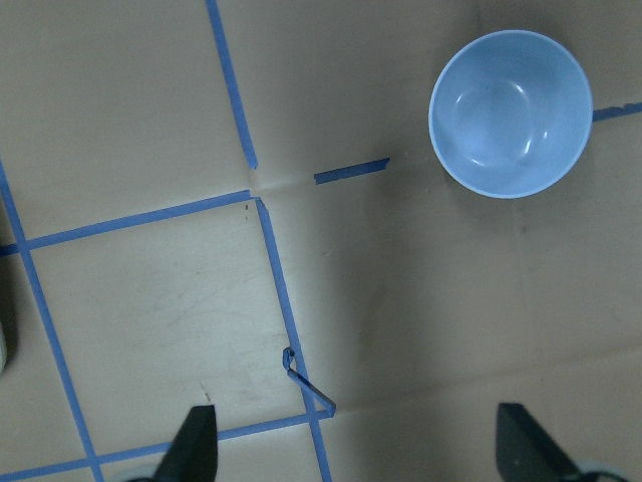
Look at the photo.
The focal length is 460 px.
The distance between the lens and the blue bowl at [510, 112] is 42.6 cm.
From the viewpoint of this photo, the spot at [268, 36] is 42.6 cm away.
The spot at [410, 217] lies at roughly 45.3 cm from the camera.
The camera sees the spot at [127, 281] at a depth of 46.2 cm.
Relative to the camera, the spot at [11, 130] sits at a depth of 43.9 cm.
The spot at [174, 185] is at a depth of 44.7 cm.
